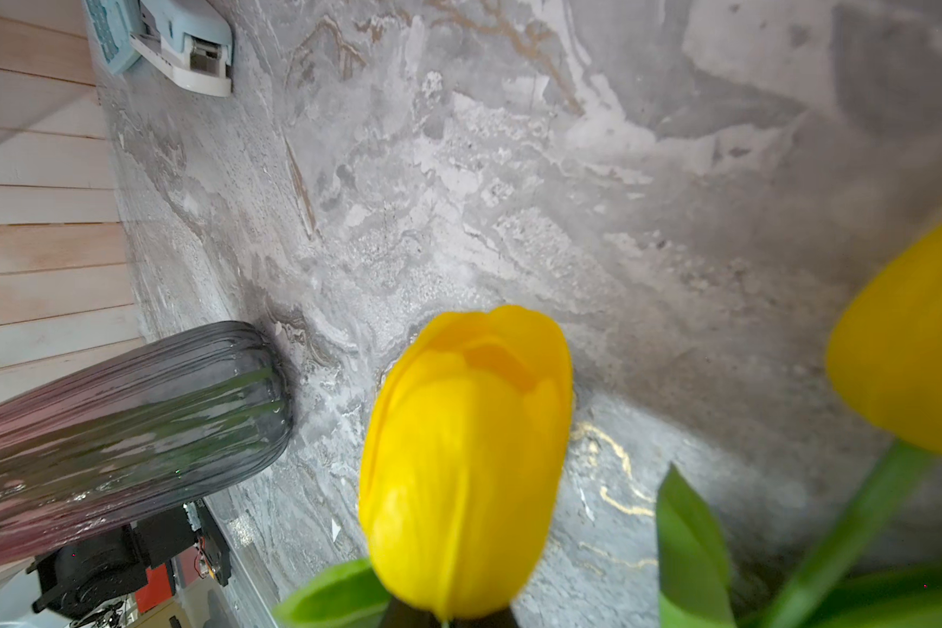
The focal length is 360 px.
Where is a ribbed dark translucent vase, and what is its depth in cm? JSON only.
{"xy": [170, 421], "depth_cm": 20.4}
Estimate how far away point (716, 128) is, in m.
0.08
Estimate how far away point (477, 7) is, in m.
0.11
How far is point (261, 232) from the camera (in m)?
0.23
